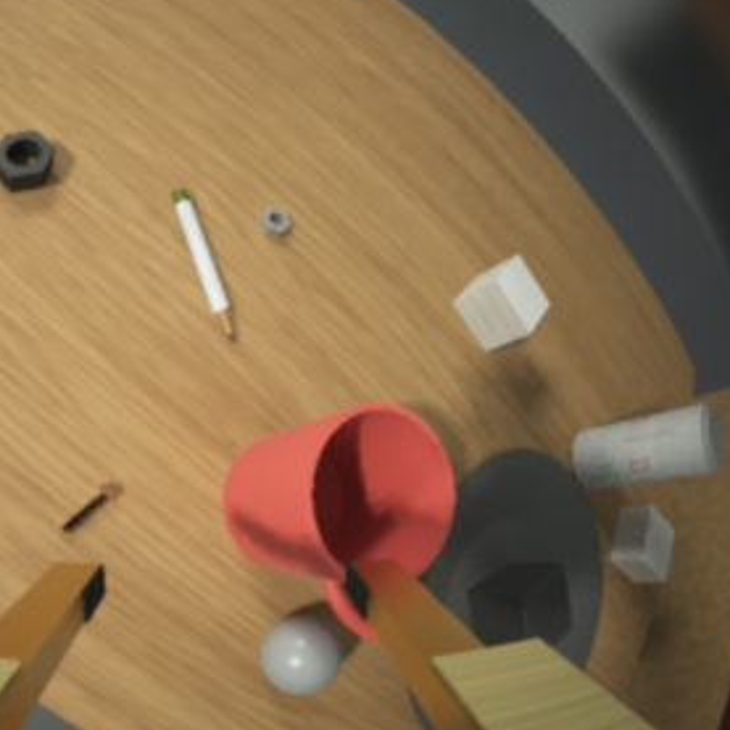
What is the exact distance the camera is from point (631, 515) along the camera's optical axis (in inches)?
17.88

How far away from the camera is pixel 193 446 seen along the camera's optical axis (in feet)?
0.825

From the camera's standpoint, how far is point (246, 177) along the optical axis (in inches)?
12.46

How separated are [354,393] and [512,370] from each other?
16.1cm

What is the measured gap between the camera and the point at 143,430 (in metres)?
0.238

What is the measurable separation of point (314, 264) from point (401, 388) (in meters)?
0.098

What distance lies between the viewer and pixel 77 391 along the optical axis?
22.4cm

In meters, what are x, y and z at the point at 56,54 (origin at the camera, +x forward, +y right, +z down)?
(0.263, -0.194, -0.223)

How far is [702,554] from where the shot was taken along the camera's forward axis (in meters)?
0.552

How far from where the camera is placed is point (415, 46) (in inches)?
19.44

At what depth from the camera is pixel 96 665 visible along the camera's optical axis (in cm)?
19.3

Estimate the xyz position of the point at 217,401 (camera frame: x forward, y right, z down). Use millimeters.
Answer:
(265, -78, 20)

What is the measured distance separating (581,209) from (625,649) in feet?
1.606

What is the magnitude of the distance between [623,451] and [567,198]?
0.319m
